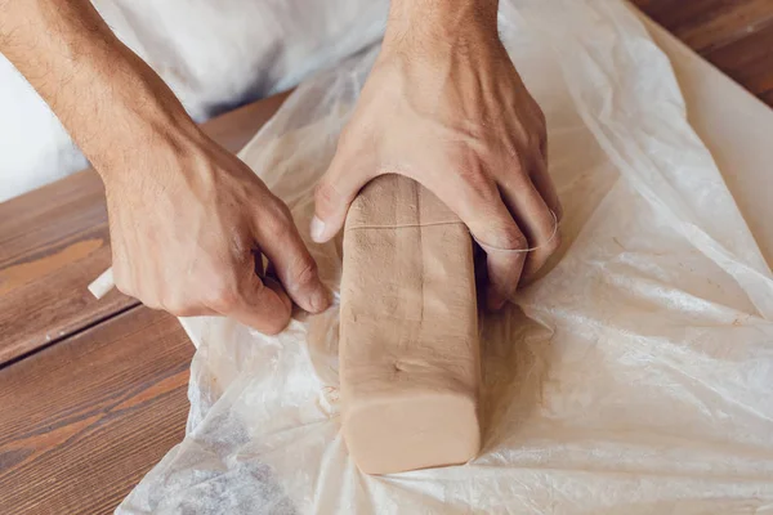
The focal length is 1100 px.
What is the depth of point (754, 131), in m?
0.774
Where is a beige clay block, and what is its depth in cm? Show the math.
Pixel: (407, 332)
Endpoints: (402, 178), (412, 469)
Size in pixels = sqrt((412 - 402)**2 + (469 - 178)**2) = 291 px
Physical size ~ 16.0 cm
Distance = focal length * physical size / size in pixels = 1100 * 16.0 / 291 = 60.5 cm
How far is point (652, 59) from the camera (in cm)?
80.9
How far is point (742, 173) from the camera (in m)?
0.752
